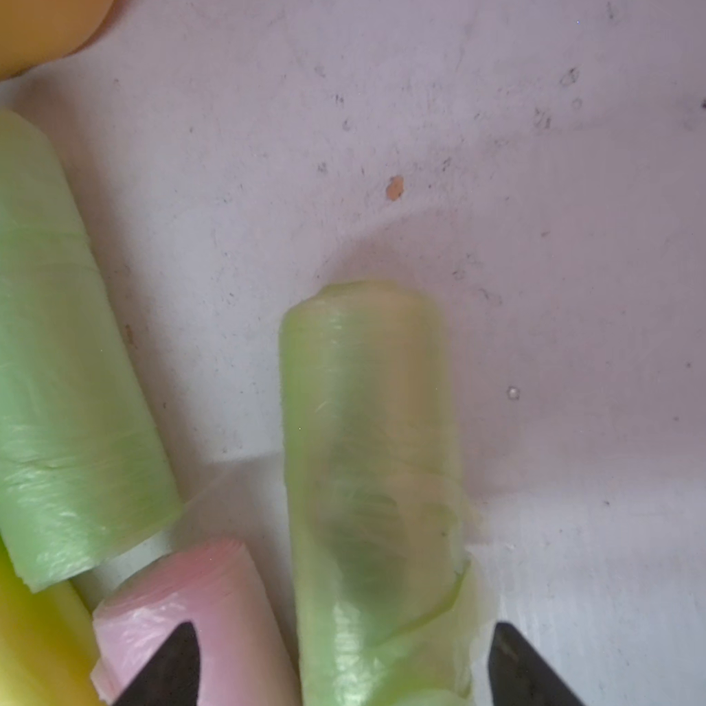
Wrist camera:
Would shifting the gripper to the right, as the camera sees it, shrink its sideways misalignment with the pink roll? No
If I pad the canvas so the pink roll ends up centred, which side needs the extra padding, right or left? Left
